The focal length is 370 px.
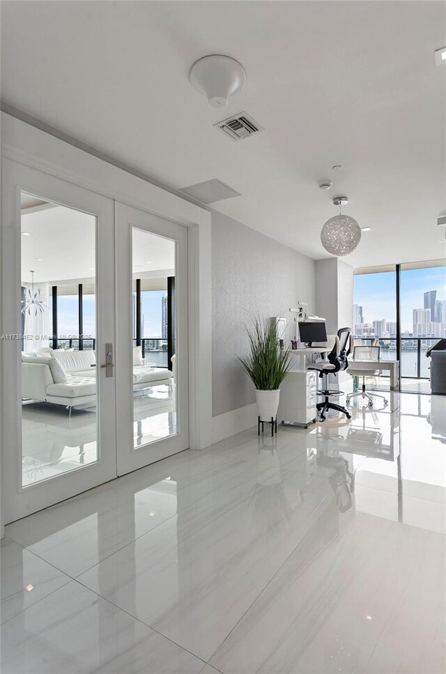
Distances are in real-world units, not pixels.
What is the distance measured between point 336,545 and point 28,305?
2.35 meters

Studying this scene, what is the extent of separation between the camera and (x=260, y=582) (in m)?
1.70

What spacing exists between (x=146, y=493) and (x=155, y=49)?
8.78ft

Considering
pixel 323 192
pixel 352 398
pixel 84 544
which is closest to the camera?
pixel 84 544

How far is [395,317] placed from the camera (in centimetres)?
805

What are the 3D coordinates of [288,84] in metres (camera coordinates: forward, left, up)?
(2.06, -0.36, 1.39)

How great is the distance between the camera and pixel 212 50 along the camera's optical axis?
1810mm

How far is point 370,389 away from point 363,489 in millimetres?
4941

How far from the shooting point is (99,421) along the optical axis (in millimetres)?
2863

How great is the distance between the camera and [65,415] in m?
2.70

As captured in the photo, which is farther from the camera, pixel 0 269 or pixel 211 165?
pixel 211 165

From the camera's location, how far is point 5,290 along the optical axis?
2.25 m

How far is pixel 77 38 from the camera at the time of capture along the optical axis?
1744 millimetres

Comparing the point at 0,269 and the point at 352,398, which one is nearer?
the point at 0,269

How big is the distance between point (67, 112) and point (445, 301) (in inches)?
310

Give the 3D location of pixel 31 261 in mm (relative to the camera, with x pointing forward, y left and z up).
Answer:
(2447, 1259, 496)

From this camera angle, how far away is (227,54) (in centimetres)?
184

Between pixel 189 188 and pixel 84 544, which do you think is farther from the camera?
pixel 189 188

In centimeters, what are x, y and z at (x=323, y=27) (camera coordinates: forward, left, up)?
(167, -45, 138)

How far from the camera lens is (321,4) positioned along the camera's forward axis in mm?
1549

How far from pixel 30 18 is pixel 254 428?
4.02 metres

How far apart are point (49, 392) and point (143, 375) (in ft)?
2.84

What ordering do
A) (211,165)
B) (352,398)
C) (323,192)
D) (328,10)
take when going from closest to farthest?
(328,10) < (211,165) < (323,192) < (352,398)
